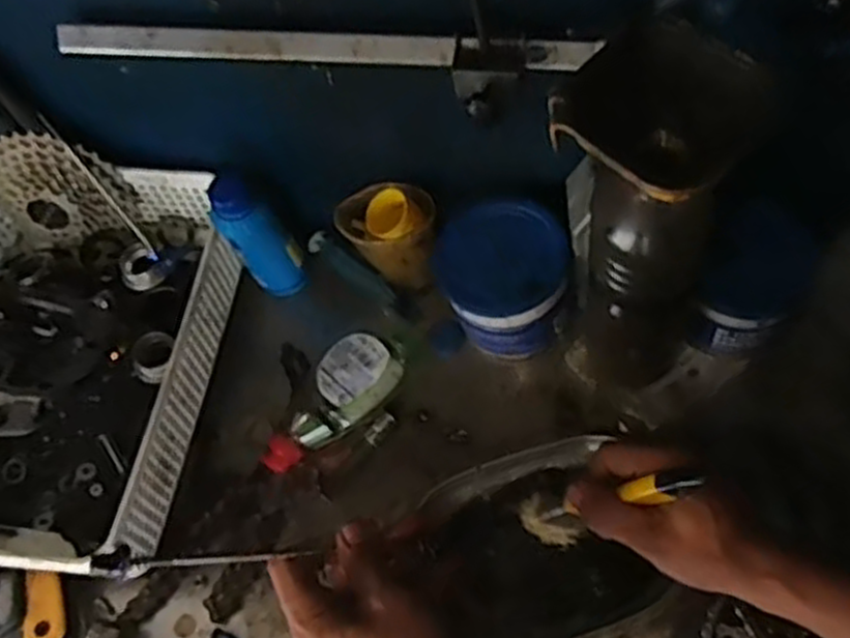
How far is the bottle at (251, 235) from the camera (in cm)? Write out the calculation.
Edges: (214, 178), (299, 292)
Physical size ≈ 12.2 cm
Size in pixels = √((299 - 214)² + (292 - 178)²) = 142 px
Focal length ≈ 810 px
Distance from the camera = focal length × physical size / size in pixels = 810 × 12.2 / 142 = 69.6 cm
